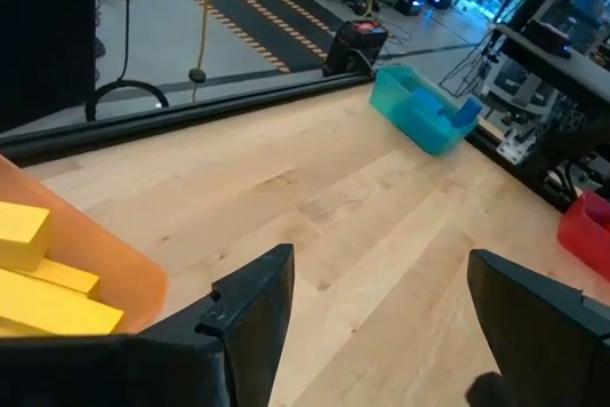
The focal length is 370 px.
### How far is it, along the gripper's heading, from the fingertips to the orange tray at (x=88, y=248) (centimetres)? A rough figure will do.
14 cm

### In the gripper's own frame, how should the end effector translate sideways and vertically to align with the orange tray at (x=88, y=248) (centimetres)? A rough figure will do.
Left by 20 cm, down by 6 cm

